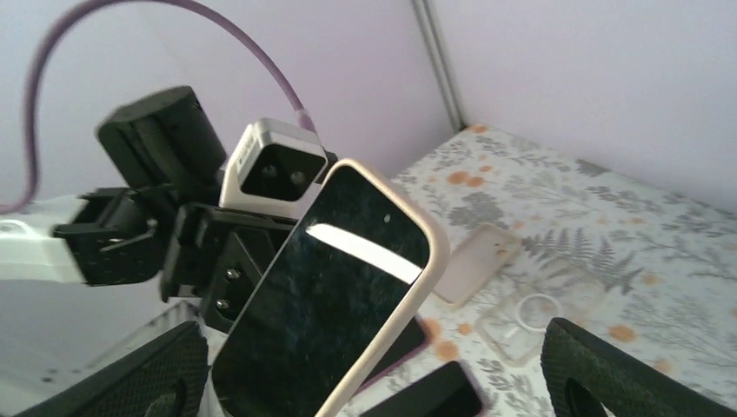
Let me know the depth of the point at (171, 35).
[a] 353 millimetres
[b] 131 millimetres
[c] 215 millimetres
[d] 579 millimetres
[d] 579 millimetres
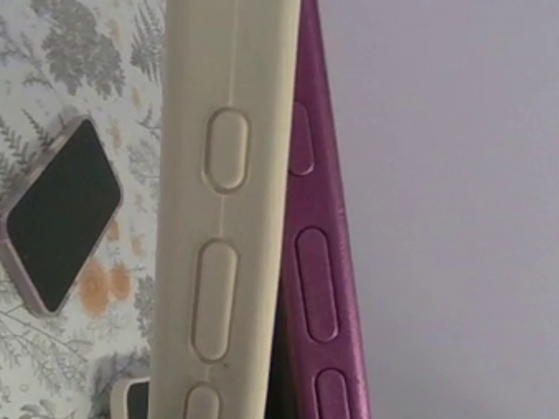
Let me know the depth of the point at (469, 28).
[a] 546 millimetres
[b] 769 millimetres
[b] 769 millimetres
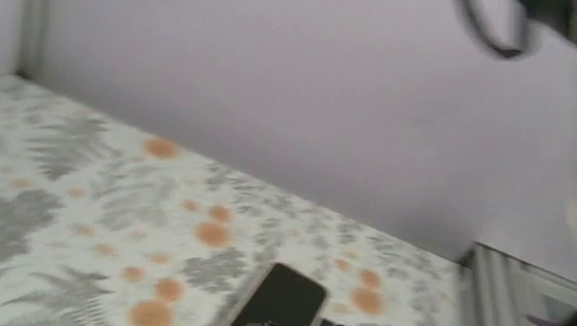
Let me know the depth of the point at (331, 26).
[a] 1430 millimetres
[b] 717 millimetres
[b] 717 millimetres
